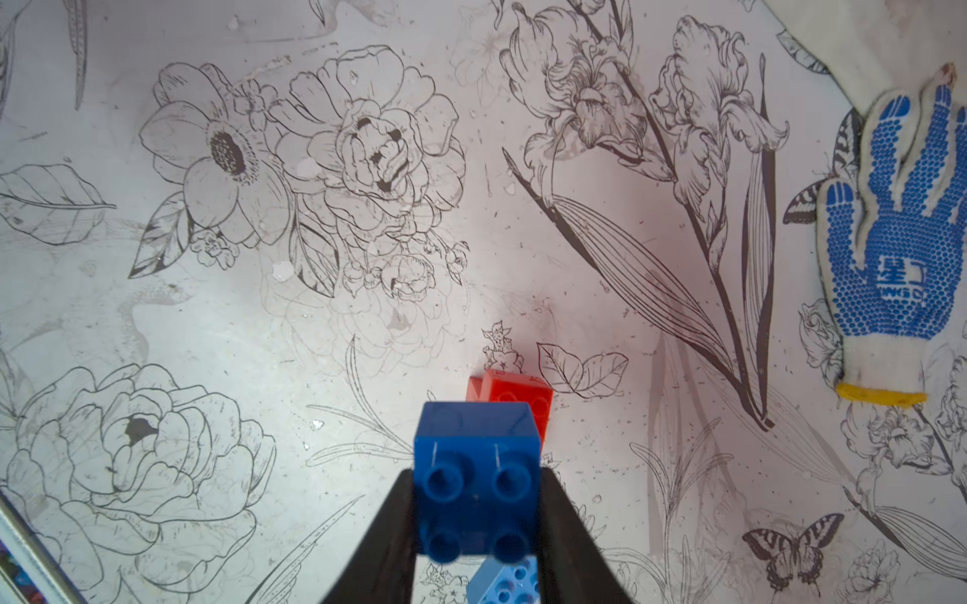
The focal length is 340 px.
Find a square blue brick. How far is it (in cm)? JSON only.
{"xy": [478, 441], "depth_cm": 8.1}
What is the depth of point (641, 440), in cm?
23.9
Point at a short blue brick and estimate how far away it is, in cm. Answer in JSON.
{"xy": [501, 584], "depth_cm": 20.5}
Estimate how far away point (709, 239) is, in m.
0.24
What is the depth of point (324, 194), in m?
0.20
